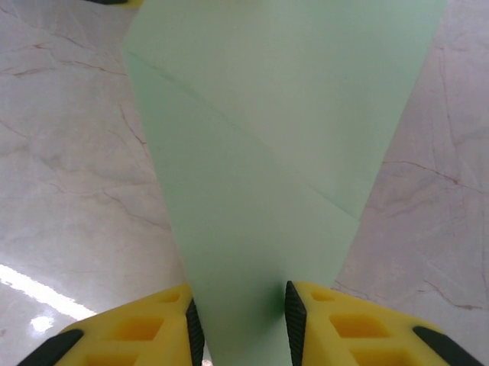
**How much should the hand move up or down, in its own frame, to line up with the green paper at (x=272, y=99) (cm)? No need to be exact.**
Shift 5 centimeters up.

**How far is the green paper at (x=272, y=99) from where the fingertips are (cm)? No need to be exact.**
7 centimeters away.

